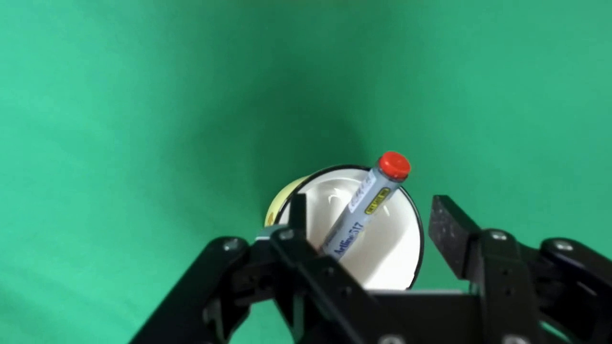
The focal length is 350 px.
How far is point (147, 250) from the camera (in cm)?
26.3
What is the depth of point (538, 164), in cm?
34.5
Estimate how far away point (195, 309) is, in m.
0.087
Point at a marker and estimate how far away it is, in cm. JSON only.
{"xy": [385, 177], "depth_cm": 17.6}
